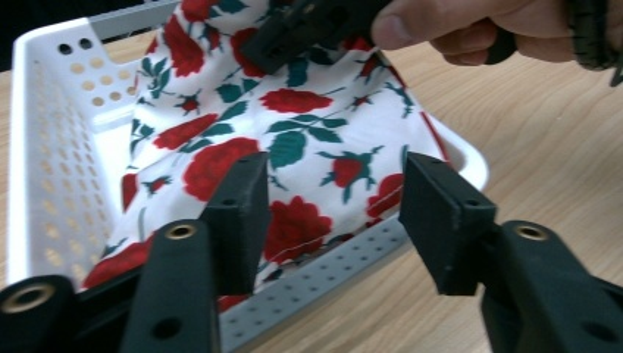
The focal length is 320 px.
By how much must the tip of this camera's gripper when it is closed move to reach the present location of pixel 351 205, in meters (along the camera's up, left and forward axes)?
(-0.010, -0.007, 0.020)

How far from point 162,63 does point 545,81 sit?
322 mm

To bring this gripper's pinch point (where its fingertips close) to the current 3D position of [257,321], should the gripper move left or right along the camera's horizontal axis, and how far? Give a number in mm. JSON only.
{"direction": "left", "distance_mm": 26}

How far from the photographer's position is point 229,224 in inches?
3.03

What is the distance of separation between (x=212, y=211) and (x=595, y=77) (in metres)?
0.373

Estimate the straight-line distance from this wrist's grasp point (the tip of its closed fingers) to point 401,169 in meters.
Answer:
0.033

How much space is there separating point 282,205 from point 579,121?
264 millimetres

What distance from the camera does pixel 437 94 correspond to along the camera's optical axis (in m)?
0.284

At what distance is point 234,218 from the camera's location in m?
0.077

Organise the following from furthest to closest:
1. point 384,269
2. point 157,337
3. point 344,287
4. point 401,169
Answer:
point 384,269 → point 401,169 → point 344,287 → point 157,337

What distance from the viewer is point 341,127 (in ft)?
0.462

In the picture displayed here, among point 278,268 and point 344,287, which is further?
point 278,268

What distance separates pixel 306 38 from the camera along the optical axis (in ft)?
0.480

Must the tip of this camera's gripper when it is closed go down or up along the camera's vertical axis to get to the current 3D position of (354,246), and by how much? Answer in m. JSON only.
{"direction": "down", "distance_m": 0.021}

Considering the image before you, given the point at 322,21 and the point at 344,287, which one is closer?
the point at 344,287

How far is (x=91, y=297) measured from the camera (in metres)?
0.064

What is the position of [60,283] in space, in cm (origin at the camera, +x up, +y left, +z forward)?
(-2.0, 4.8, 6.1)

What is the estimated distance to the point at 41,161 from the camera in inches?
6.05

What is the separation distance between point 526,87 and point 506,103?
0.118 feet

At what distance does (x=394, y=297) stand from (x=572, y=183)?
0.152 m

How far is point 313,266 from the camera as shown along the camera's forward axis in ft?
0.340

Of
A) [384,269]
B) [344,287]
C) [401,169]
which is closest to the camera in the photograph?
[344,287]

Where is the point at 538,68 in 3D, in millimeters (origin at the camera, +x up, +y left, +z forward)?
(105, -219, 305)

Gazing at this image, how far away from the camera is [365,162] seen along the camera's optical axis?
13.2 cm

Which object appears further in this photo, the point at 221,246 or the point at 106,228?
the point at 106,228

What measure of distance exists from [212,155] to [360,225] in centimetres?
7.4

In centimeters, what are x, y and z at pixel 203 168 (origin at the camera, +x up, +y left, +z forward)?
(0.4, 4.8, 14.3)
